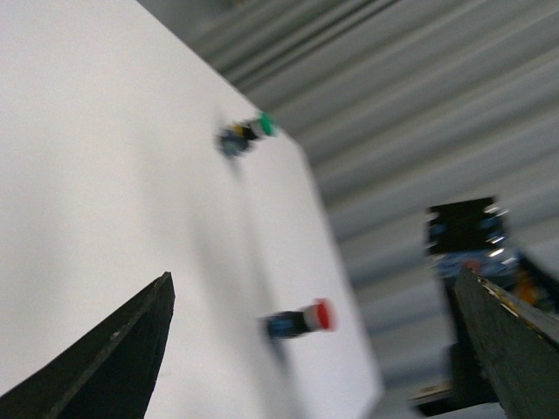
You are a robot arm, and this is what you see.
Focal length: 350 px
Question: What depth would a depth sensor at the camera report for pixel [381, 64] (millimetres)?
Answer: 974 mm

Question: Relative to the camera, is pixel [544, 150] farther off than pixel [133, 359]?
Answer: yes

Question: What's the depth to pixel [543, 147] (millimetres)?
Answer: 860 mm

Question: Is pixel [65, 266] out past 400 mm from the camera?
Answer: no

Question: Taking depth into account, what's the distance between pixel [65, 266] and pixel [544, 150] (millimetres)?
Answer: 1040 mm

